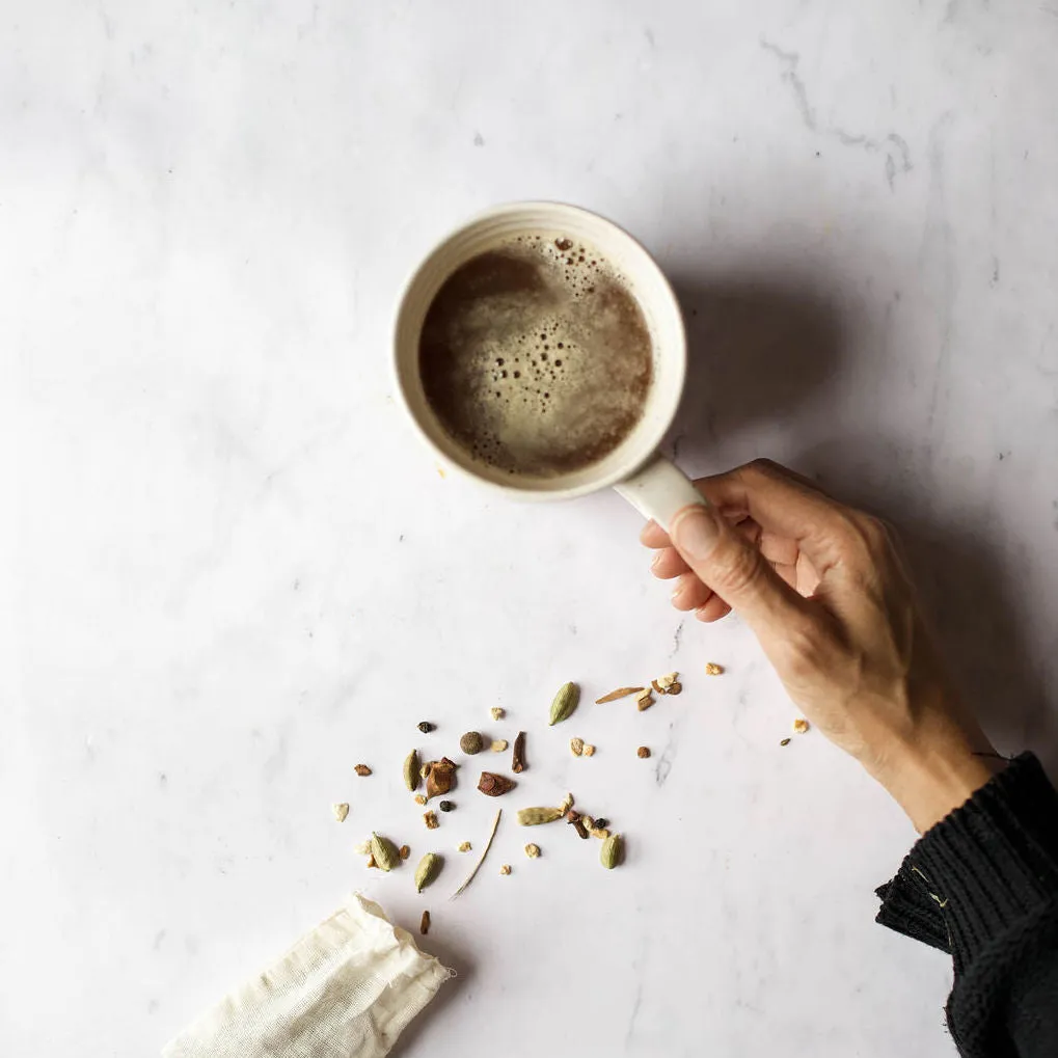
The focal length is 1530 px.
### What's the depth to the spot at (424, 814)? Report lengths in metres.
0.528 m

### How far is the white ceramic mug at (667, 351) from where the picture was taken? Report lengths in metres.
0.462 m

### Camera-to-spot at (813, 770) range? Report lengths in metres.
0.530 m

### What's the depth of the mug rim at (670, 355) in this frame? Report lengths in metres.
0.460 m

